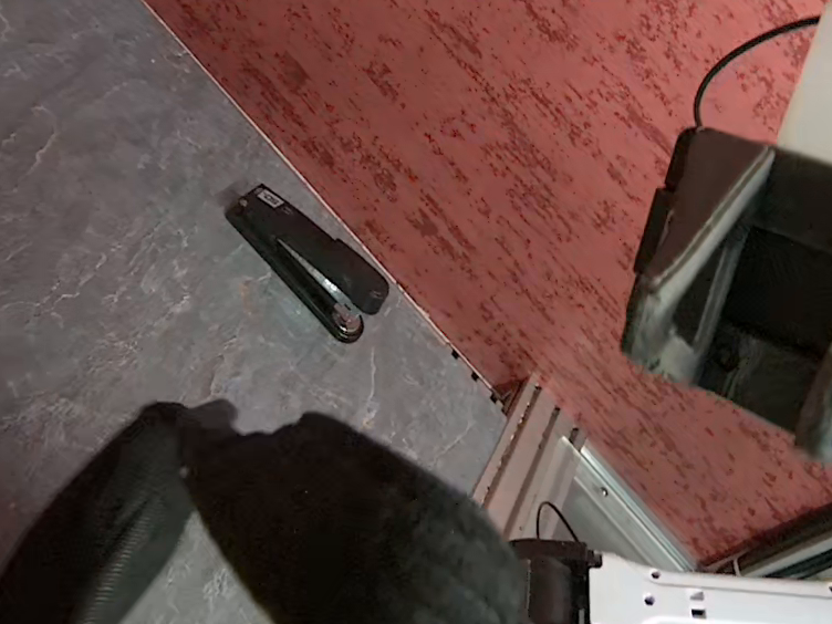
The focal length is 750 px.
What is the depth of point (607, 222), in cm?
70.7
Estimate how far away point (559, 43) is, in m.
0.659
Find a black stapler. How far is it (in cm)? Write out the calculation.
Pixel: (305, 279)
Edge pixels: (246, 193), (368, 315)
Apparent size = sqrt((368 - 246)**2 + (315 - 193)**2) = 173 px
Physical size ~ 14.3 cm
Distance = focal length * physical size / apparent size = 750 * 14.3 / 173 = 62.0 cm
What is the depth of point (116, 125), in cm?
62.0
